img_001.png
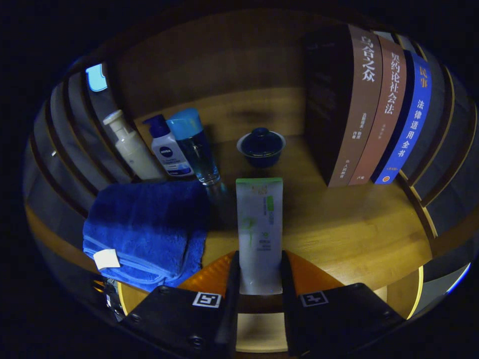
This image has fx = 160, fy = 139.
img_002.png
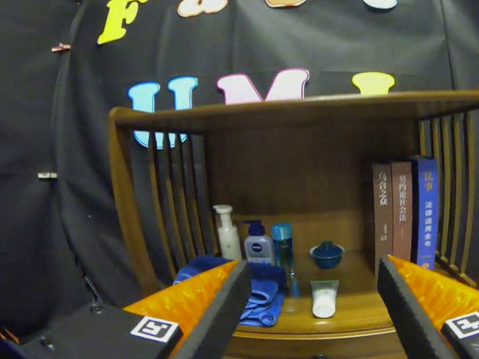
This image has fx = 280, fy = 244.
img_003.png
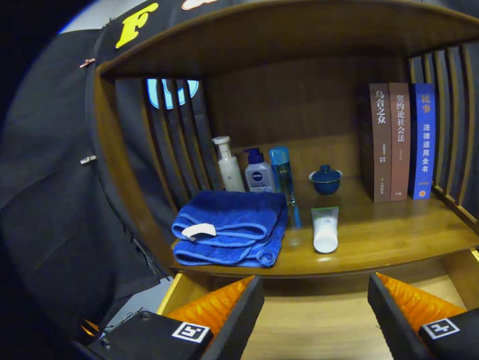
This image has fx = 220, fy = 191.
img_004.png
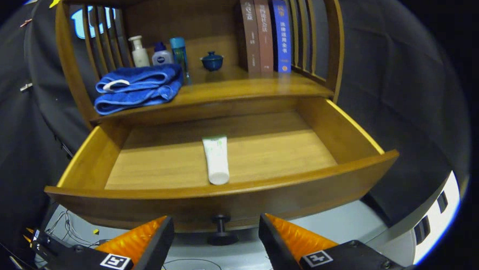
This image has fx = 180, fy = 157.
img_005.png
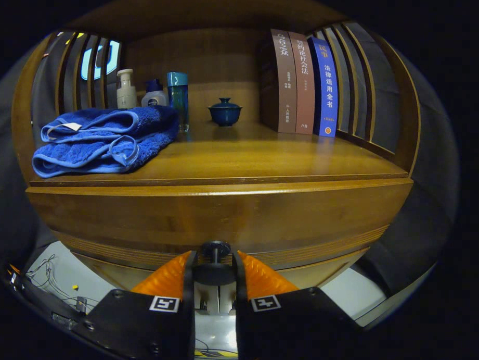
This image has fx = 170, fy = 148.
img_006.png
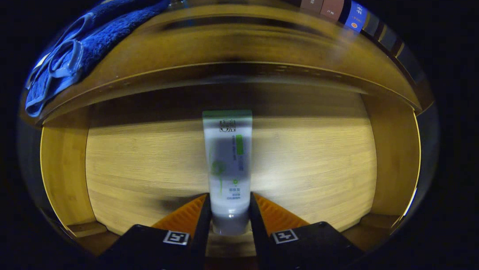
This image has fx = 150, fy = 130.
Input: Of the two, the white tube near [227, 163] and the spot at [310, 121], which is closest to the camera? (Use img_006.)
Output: white tube near [227, 163]
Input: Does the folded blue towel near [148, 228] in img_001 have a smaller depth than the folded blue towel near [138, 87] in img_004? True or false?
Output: true
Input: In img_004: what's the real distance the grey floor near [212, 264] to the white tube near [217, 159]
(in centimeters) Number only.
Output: 38.4
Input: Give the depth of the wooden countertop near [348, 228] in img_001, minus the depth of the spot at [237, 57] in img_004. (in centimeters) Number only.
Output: -42.1
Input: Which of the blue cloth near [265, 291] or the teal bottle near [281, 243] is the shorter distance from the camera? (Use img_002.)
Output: blue cloth
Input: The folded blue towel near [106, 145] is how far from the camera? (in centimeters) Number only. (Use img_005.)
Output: 12.2
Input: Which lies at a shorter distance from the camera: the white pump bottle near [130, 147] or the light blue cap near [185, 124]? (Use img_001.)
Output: light blue cap
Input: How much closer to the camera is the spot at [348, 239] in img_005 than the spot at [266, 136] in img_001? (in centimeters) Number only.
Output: 7.5
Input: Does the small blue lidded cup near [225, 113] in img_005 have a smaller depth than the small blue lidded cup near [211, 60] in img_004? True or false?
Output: true
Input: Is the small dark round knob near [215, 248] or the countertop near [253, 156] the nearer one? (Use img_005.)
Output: small dark round knob
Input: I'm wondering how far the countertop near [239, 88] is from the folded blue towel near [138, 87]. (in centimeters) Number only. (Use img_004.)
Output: 20.7
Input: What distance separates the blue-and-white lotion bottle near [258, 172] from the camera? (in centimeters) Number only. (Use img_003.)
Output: 48.6
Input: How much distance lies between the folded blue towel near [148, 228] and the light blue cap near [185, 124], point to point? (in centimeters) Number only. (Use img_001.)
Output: 14.2
